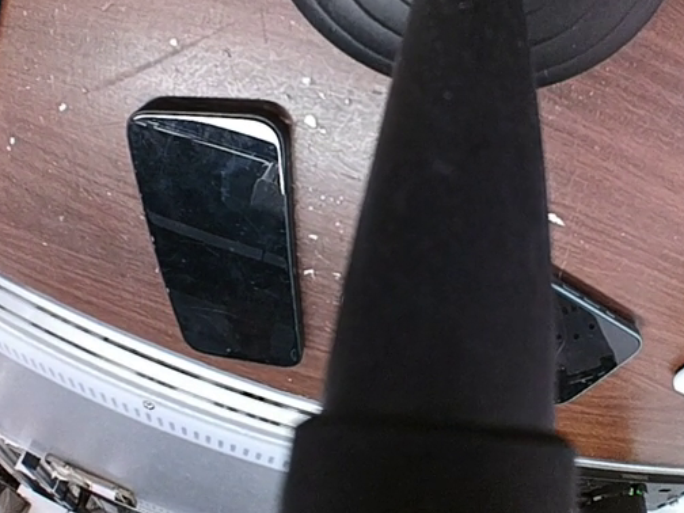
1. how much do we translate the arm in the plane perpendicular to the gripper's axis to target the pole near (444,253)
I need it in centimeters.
Right by 0.1 centimetres, up by 7.0 centimetres.
